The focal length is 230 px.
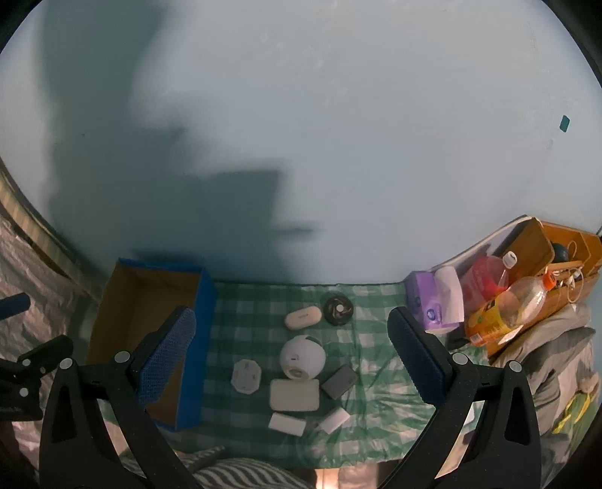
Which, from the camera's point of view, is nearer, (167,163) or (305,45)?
(305,45)

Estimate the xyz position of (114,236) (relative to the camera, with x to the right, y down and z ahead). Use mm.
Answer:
(-365, -17, 370)

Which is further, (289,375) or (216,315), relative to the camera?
(216,315)

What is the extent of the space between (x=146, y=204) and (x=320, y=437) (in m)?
0.507

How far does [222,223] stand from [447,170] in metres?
0.337

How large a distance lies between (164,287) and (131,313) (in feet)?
0.369

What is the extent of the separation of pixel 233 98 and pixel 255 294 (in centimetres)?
39.5

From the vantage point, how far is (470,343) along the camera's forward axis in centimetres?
38.0

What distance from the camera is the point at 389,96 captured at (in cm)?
18.3

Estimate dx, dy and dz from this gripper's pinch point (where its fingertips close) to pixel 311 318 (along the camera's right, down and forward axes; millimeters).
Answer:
(34, 109, 312)

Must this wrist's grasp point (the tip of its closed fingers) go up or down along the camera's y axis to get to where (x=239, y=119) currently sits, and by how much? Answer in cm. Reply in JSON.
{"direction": "up", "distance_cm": 16.7}

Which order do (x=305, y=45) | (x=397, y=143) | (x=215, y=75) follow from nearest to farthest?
(x=305, y=45) → (x=215, y=75) → (x=397, y=143)

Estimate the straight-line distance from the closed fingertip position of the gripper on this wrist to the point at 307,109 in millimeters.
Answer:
187

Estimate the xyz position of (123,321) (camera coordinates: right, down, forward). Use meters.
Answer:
(-0.391, 0.178, 0.408)

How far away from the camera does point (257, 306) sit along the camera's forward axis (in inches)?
18.81

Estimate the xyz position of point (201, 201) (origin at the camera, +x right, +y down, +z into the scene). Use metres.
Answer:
(-0.131, -0.061, 0.309)

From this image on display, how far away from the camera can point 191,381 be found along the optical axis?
31.1 centimetres

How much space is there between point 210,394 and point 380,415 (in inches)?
13.09

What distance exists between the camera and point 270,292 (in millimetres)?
497

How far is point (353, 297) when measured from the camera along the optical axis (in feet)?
1.623

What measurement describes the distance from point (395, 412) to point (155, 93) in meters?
0.627

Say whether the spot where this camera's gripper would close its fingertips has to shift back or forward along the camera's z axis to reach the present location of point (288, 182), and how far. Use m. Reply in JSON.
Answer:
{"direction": "forward", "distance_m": 0.156}

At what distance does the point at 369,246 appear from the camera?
15.60 inches

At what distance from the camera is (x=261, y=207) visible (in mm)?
320

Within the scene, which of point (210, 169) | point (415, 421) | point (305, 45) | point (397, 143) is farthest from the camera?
point (415, 421)

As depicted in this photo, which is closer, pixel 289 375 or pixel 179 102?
pixel 179 102

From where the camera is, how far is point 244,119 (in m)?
0.212
